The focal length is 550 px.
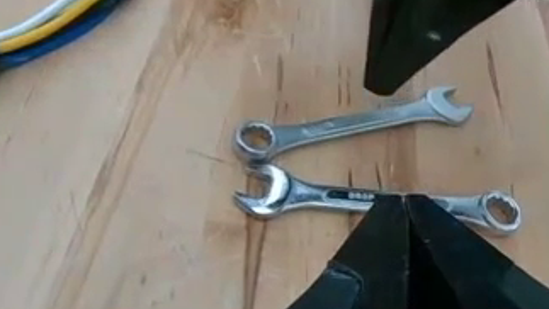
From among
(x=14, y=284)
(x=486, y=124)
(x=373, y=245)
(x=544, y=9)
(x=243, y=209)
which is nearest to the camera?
(x=373, y=245)

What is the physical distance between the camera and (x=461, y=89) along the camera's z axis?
284mm

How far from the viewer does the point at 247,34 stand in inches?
11.59

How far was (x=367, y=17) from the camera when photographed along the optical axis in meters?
0.313

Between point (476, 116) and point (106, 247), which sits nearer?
point (106, 247)

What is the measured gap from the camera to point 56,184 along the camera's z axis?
0.231 m

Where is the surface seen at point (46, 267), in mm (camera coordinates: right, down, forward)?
(-79, 39, 209)

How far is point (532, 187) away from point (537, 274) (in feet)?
0.150

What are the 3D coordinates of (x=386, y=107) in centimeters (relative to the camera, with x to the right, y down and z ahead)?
(5.6, -2.3, 26.7)

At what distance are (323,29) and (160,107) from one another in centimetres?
10.2

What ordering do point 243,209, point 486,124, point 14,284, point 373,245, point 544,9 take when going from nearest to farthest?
1. point 373,245
2. point 14,284
3. point 243,209
4. point 486,124
5. point 544,9

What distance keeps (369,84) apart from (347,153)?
0.114 ft

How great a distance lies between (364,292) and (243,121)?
0.196 metres

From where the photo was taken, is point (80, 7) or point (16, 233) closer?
point (16, 233)

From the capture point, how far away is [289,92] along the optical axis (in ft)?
0.891

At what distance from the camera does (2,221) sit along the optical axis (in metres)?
0.219

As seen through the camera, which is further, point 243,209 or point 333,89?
point 333,89

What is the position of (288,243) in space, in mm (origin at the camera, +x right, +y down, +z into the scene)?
(6, 35, 221)

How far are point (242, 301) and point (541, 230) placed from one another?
13.3cm

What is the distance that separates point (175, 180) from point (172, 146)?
0.060ft

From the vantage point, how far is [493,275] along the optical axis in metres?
0.068

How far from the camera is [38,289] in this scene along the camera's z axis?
0.670 feet

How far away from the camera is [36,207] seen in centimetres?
22.3
